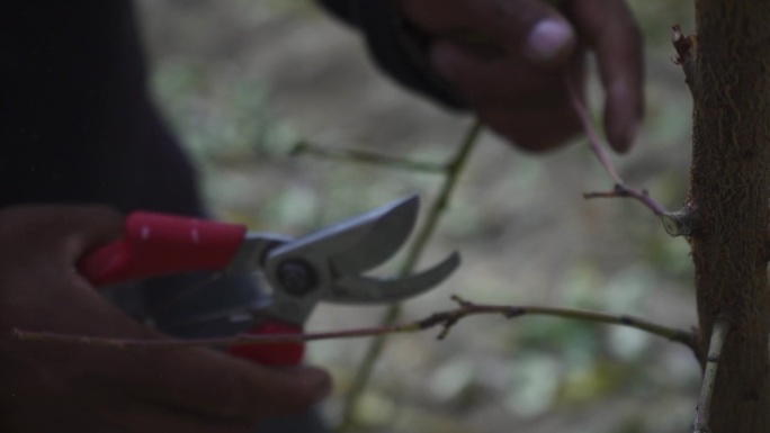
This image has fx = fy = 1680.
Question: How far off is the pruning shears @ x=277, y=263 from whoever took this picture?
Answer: 76.5 centimetres.

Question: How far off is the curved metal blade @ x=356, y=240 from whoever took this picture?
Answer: 75.5 centimetres.

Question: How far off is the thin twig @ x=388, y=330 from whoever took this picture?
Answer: 65.2 centimetres.

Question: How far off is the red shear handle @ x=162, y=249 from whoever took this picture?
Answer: 73.5 centimetres.

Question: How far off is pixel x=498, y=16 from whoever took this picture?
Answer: 92.8 centimetres.

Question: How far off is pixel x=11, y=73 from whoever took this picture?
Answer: 70.8 centimetres.

